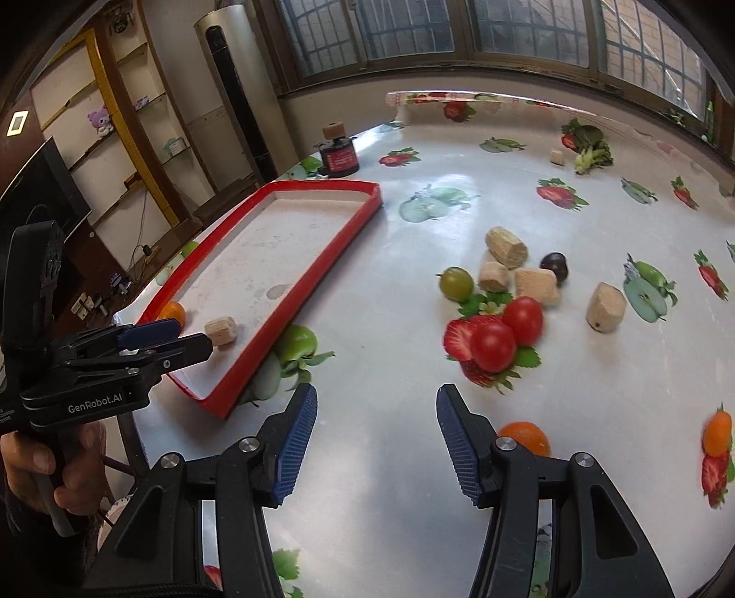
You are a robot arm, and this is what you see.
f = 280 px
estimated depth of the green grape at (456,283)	8.3 inches
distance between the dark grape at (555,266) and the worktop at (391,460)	7.7 inches
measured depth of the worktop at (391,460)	6.3 inches
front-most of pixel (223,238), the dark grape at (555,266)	the dark grape at (555,266)
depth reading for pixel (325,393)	7.7 inches
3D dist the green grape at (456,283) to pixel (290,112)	86.5 inches
